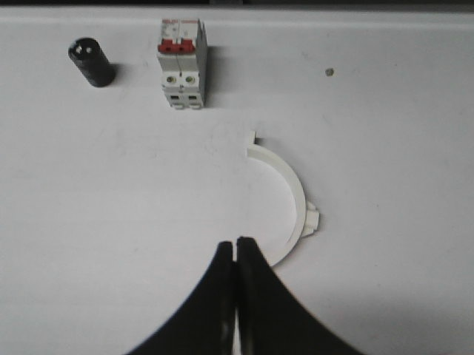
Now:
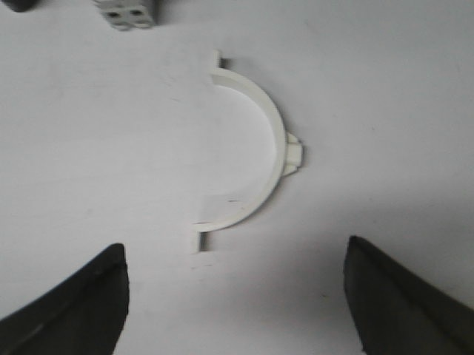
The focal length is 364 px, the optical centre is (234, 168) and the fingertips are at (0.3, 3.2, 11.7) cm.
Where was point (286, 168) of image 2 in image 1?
[304, 230]
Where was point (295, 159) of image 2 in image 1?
[313, 223]
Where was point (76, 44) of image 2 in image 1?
[140, 115]
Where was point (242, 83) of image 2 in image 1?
[272, 157]
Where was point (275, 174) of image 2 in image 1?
[295, 235]
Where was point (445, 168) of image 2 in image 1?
[439, 244]
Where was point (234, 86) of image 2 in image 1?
[264, 159]
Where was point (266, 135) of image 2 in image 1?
[289, 202]
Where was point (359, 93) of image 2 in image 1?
[367, 174]
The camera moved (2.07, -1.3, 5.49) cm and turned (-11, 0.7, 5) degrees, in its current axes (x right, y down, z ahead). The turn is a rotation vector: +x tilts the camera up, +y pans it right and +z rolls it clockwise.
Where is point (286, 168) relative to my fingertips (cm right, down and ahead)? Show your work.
In image 1: (304, 230)
Lens distortion: small
With the camera's turn undone = (304, 230) rotated by (11, -0.7, -5) degrees = (301, 154)
Disparity in x = 301 - 286 = 15 px
Pixels from centre = 301 - 234 = 67 px
Depth = (focal length * move right - pixels from centre * move ahead) / disparity = (364 * 2.07 - 67 * 5.49) / 15 = (753.48 - 367.83) / 15 = 385.65 / 15 = 25.7 cm
Right of the camera = (x - centre x) * depth / focal length = (286 - 234) * 25.7 / 364 = 3.7 cm
Down from the camera = (y - centre y) * depth / focal length = (168 - 168) * 25.7 / 364 = 0.0 cm
From the fingertips = (right, down, depth) - fingertips = (3.7, 0.0, 25.7) - (0.3, 3.2, 11.7) = (3.4, -3.2, 14.0) cm
Is that point where the fingertips would close? no
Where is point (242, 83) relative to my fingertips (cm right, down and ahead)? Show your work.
In image 1: (272, 157)
Lens distortion: small
With the camera's turn undone = (272, 157) rotated by (11, -0.7, -5) degrees = (264, 83)
Disparity in x = 264 - 242 = 22 px
Pixels from centre = 264 - 234 = 30 px
Depth = (focal length * move right - pixels from centre * move ahead) / disparity = (364 * 2.07 - 30 * 5.49) / 22 = (753.48 - 164.7) / 22 = 588.78 / 22 = 26.8 cm
Right of the camera = (x - centre x) * depth / focal length = (242 - 234) * 26.8 / 364 = 0.6 cm
Down from the camera = (y - centre y) * depth / focal length = (83 - 168) * 26.8 / 364 = -6.3 cm
From the fingertips = (right, down, depth) - fingertips = (0.6, -6.3, 26.8) - (0.3, 3.2, 11.7) = (0.3, -9.5, 15.1) cm
Is that point where the fingertips would close? no
